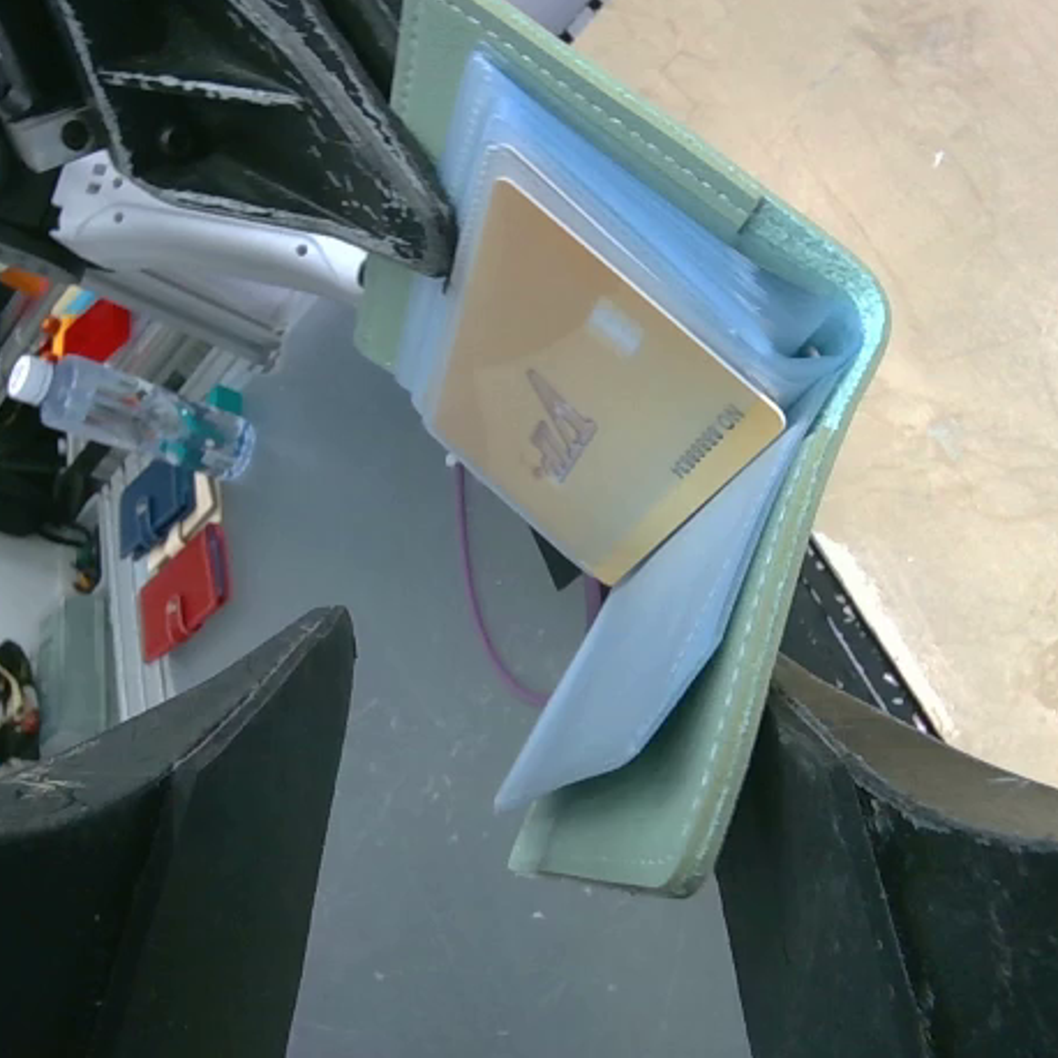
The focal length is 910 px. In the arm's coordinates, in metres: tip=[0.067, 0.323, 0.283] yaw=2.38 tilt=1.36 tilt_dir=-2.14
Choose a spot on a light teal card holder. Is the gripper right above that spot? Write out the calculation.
Light teal card holder: pixel (643, 825)
Going straight down, the gripper lands at: (1006, 779)
Error right in the picture ≈ 0.037 m, after correcting for the viewing angle (in raw pixels, the point is left of the landing spot)
Error up in the picture ≈ -0.035 m
Picture right, in the arm's axes = (cos(yaw), sin(yaw)) = (cos(2.38), sin(2.38)) = (-0.724, 0.690)
Picture up, in the arm's axes = (-sin(yaw), cos(yaw)) = (-0.690, -0.724)
Move = error right · picture right + error up · picture up = 0.037 · (-0.724, 0.690) + (-0.035) · (-0.690, -0.724) = (-0.003, 0.051) m
Target = tip + move = (0.067, 0.323) + (-0.003, 0.051) = (0.064, 0.374) m
Distance to move = √((-0.003)² + 0.051²) = 0.051 m
Lined up (within 0.02 m)? 0.051 ≥ 0.02, so no
